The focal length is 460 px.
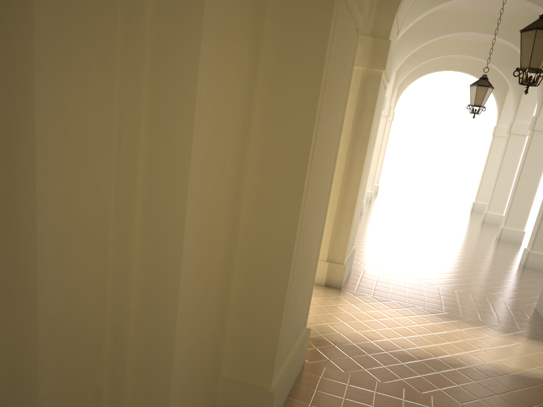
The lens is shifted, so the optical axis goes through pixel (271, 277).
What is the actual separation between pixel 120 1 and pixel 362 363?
448 centimetres

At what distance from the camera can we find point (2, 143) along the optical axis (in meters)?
1.97

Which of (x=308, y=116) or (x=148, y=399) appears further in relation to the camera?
(x=308, y=116)

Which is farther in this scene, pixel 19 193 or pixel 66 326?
pixel 66 326

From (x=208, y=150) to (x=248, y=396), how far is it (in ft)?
7.09

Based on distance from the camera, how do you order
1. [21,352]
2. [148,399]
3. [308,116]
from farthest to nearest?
[308,116], [148,399], [21,352]

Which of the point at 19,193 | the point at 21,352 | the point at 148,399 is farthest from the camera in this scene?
the point at 148,399

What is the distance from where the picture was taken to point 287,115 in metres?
3.32

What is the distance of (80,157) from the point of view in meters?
2.20

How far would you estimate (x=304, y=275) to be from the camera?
4.30 m

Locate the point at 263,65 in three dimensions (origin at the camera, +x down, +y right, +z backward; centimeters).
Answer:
(-150, -6, -328)

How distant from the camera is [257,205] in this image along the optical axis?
356 cm

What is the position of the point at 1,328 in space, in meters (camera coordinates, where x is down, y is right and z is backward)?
(0.25, -1.31, -2.25)

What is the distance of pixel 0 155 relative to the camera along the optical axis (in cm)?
199

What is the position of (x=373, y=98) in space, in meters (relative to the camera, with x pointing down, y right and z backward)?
(-2.81, 1.60, -7.28)

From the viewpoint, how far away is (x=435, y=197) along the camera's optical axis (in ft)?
86.5

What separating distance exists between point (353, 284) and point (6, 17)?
728 centimetres

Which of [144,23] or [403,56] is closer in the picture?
[144,23]

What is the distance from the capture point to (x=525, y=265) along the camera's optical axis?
12091 millimetres

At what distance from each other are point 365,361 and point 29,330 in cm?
421

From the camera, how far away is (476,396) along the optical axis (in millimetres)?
5212

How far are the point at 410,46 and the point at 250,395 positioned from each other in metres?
14.6

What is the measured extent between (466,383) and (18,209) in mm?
5076
